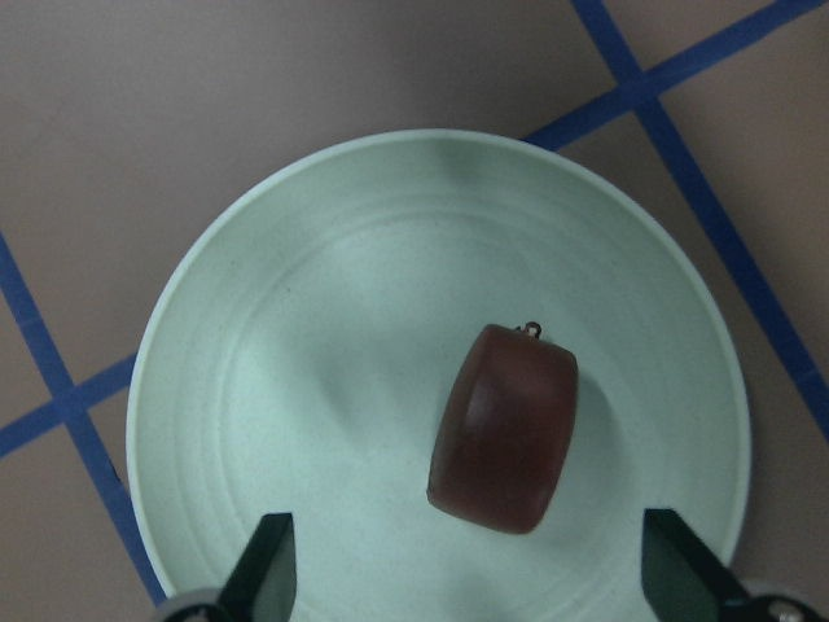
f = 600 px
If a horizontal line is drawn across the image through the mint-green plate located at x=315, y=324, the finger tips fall below it.
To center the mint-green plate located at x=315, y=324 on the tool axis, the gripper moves 0.050 m to the left and 0.047 m up.
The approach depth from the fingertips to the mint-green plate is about 0.061 m.
